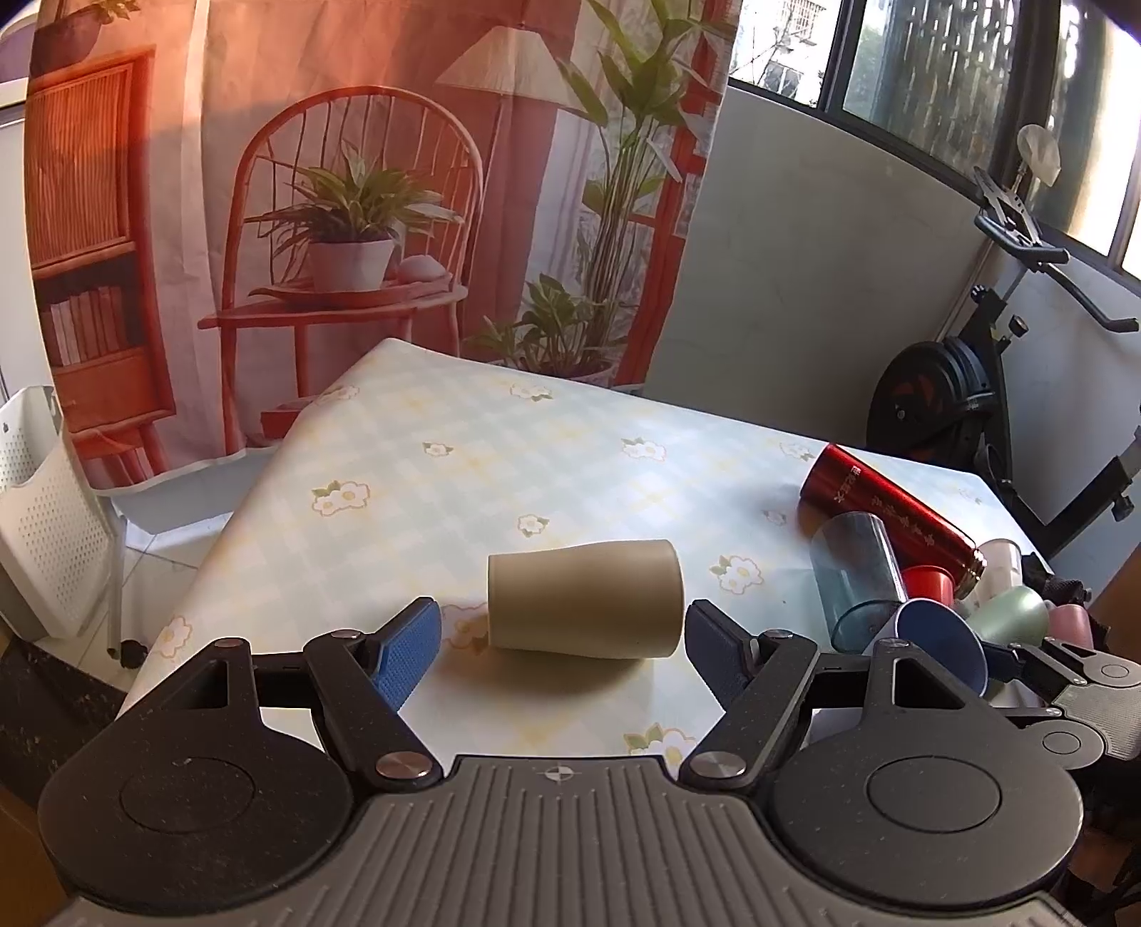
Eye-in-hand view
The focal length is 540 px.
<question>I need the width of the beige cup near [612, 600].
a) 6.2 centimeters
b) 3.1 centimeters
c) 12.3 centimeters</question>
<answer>a</answer>
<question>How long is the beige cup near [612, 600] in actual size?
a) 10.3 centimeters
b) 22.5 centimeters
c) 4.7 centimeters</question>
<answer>a</answer>
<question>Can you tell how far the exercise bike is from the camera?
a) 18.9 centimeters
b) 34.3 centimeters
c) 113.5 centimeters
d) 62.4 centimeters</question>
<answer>c</answer>
